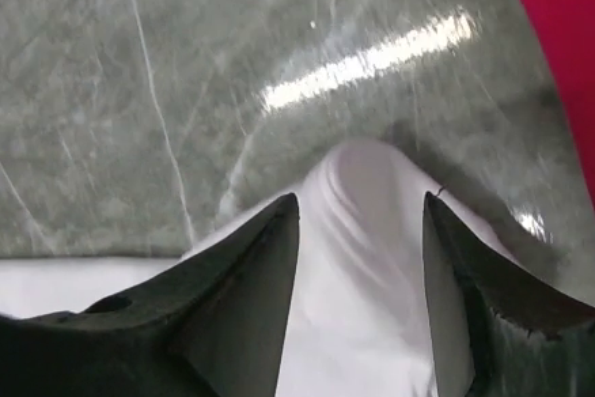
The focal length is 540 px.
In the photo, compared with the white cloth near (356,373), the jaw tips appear higher.
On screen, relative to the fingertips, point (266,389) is lower.
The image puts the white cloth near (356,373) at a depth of 9 in.
